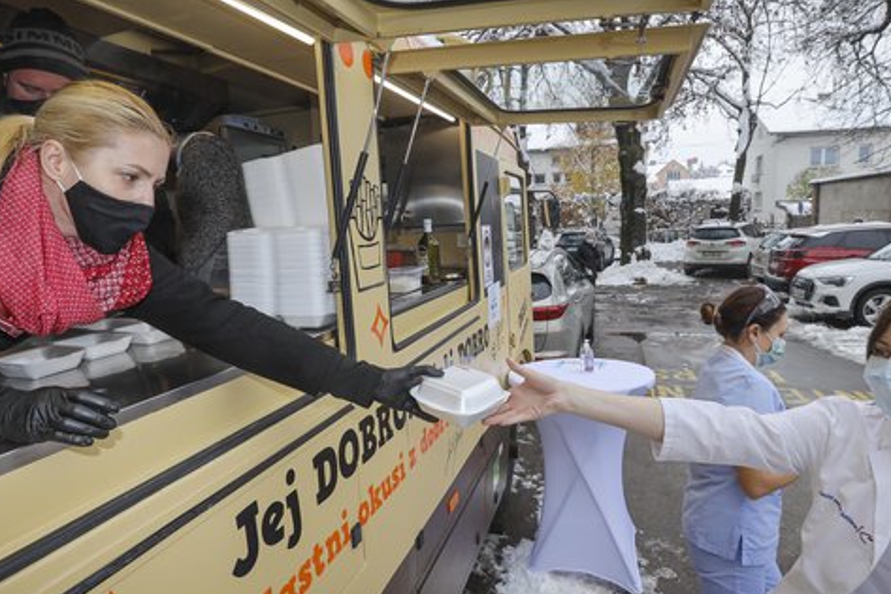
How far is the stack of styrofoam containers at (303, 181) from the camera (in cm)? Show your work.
Opposite edges: (302, 147), (315, 227)
Physical size: about 26.4 cm
Size in pixels = sqrt((315 - 302)^2 + (227 - 147)^2) = 81 px
Focal length: about 620 px
Distance = focal length * physical size / size in pixels = 620 * 26.4 / 81 = 202.1 cm
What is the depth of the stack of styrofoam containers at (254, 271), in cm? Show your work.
Opposite edges: (259, 227), (264, 313)
Physical size: about 27.9 cm
Size in pixels = sqrt((264 - 259)^2 + (313 - 227)^2) = 86 px
Distance = focal length * physical size / size in pixels = 620 * 27.9 / 86 = 201.1 cm
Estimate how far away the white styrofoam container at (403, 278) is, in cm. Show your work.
Opposite edges: (388, 280), (421, 280)
Physical size: about 16.1 cm
Size in pixels = 421 - 388 = 33 px
Distance = focal length * physical size / size in pixels = 620 * 16.1 / 33 = 302.5 cm
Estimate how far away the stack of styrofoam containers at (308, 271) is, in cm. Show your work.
Opposite edges: (300, 226), (307, 328)
Physical size: about 31.9 cm
Size in pixels = sqrt((307 - 300)^2 + (328 - 226)^2) = 102 px
Distance = focal length * physical size / size in pixels = 620 * 31.9 / 102 = 193.9 cm
